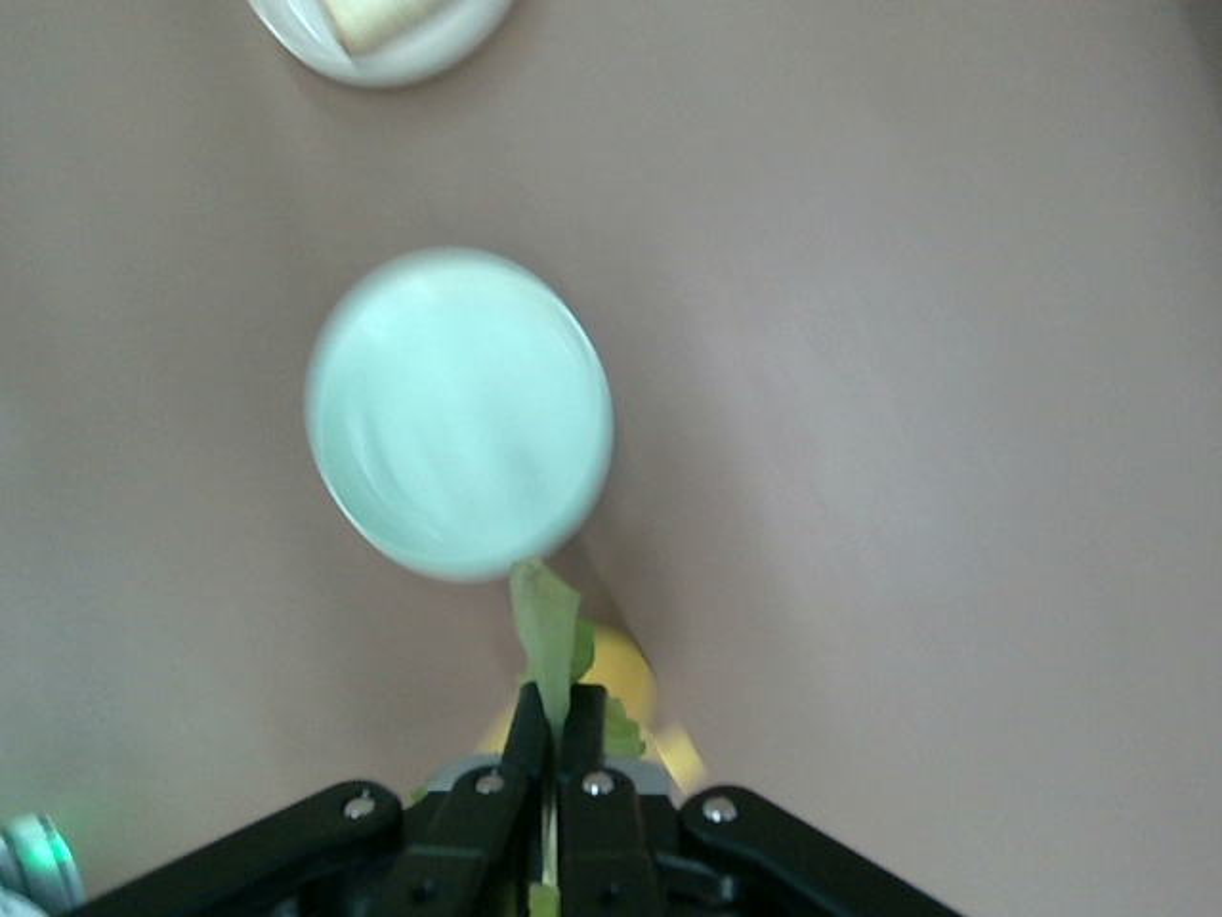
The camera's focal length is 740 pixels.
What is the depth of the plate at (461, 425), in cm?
48.7
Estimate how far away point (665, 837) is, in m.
0.111
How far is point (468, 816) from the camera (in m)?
0.109
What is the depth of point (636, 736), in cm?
16.1
